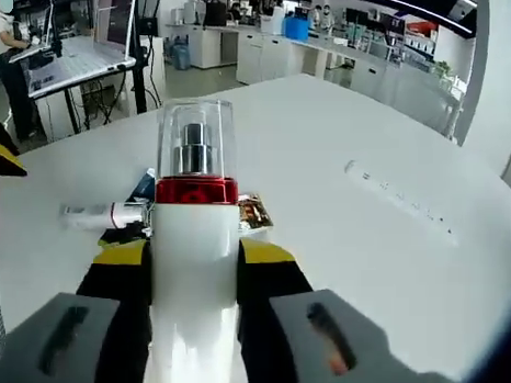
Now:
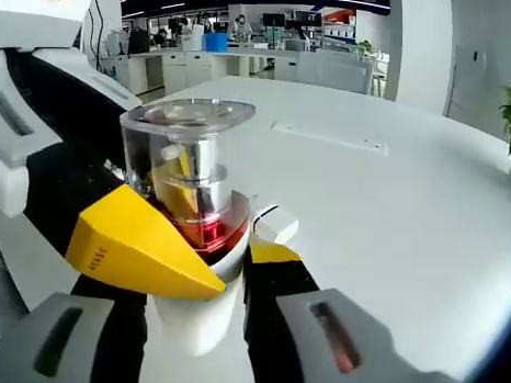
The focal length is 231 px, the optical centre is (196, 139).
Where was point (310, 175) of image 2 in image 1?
[367, 264]
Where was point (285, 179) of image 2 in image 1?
[337, 265]
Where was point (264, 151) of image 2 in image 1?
[326, 210]
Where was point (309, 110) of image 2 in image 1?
[388, 148]
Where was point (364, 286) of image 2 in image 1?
out of view
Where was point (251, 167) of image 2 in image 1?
[303, 234]
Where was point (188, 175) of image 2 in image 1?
moved
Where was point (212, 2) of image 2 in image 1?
out of view
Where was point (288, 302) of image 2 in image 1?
on the gripper
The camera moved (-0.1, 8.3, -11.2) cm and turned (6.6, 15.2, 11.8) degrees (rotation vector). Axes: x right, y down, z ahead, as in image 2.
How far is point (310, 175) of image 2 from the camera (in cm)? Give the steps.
In image 1: (367, 264)
Lens distortion: too large to triangulate
Depth ≈ 35.3 cm
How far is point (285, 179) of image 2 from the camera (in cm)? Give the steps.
In image 1: (337, 265)
Lens distortion: too large to triangulate
Depth ≈ 35.0 cm
